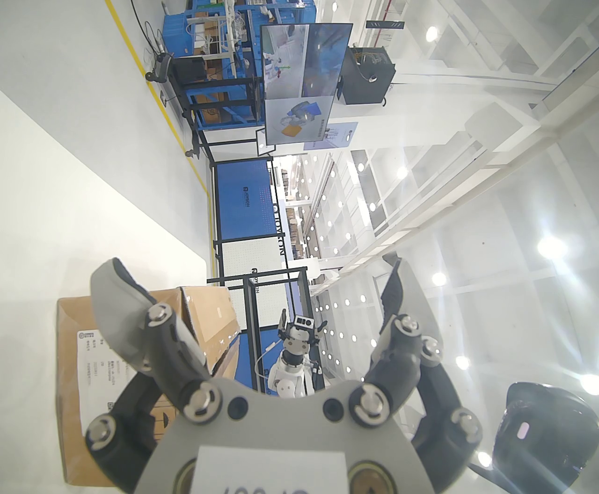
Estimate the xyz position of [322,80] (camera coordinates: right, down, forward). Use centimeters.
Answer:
(38.1, -181.6, 231.7)

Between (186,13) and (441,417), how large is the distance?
12.348 ft

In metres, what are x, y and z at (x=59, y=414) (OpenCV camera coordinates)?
(-0.254, 0.183, 0.222)

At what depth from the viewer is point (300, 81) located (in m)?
2.293

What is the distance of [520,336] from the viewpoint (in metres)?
3.856

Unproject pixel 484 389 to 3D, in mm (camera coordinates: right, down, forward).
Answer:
(3985, 2782, 4181)

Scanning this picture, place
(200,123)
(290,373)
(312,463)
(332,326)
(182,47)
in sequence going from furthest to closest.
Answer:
1. (332,326)
2. (200,123)
3. (182,47)
4. (290,373)
5. (312,463)

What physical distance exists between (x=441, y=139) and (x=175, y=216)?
14.127 ft

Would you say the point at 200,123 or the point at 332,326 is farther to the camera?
the point at 332,326

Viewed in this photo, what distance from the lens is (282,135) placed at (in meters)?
2.868

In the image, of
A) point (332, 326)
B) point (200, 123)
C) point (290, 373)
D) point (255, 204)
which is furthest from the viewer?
point (332, 326)

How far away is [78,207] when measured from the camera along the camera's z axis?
317mm

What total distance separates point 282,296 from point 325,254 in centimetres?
336.6

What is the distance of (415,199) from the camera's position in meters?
4.532

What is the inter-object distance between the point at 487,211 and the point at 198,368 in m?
5.776

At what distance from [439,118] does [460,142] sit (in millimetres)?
1041

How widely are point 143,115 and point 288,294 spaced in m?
2.686

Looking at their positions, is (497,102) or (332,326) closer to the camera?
(497,102)

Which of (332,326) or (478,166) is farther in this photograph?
(332,326)

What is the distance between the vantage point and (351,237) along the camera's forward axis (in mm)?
6060

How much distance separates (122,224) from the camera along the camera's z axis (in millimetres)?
421

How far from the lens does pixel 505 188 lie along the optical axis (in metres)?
4.078

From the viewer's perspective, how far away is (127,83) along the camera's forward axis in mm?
1552
